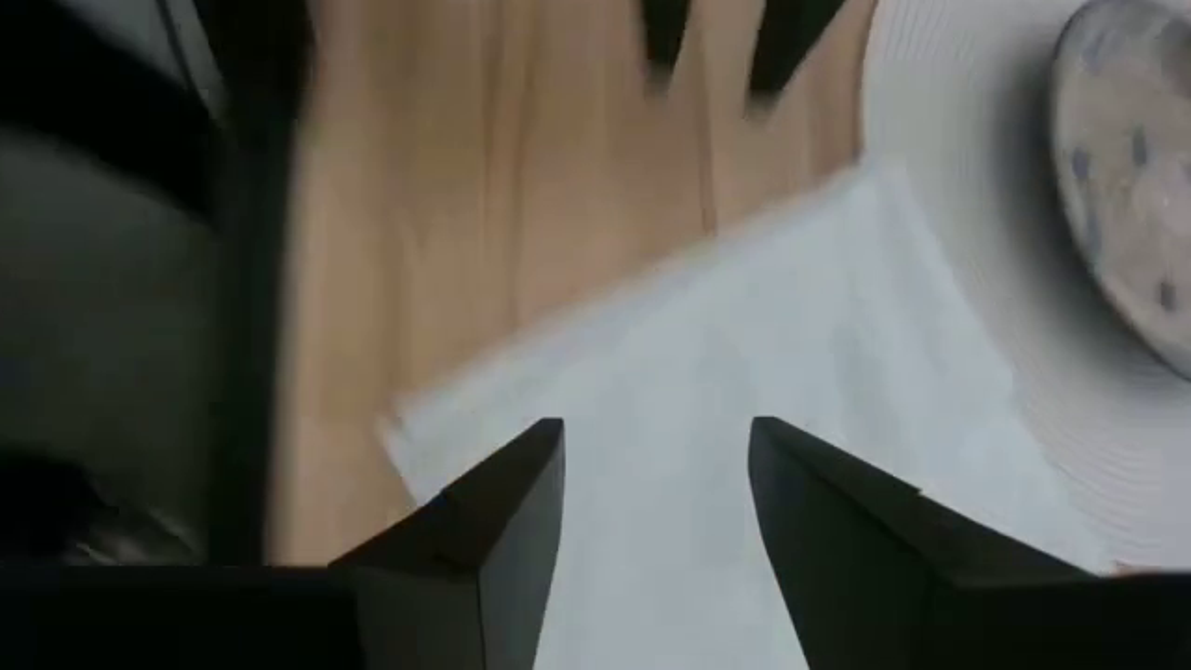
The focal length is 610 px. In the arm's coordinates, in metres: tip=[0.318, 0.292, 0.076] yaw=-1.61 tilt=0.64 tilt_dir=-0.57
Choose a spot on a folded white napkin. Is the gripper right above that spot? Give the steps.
Folded white napkin: at (745, 317)
Going straight down, the gripper lands at: (539, 445)
Error right in the image ≈ 0.078 m
Error up in the image ≈ 0.047 m
Image right, in the arm's axes = (cos(yaw), sin(yaw)) = (cos(-1.61), sin(-1.61)) = (-0.039, -0.999)
Image up, in the arm's axes = (-sin(yaw), cos(yaw)) = (0.999, -0.039)
Move = error right × image right + error up × image up = 0.078 × (-0.039, -0.999) + 0.047 × (0.999, -0.039) = (0.044, -0.080) m
Goal = tip + move = (0.318, 0.292) + (0.044, -0.080) = (0.362, 0.212) m
Distance to move = √(0.044² + (-0.080)²) = 0.091 m
Lined up (within 0.02 m)? 0.091 ≥ 0.02, so no
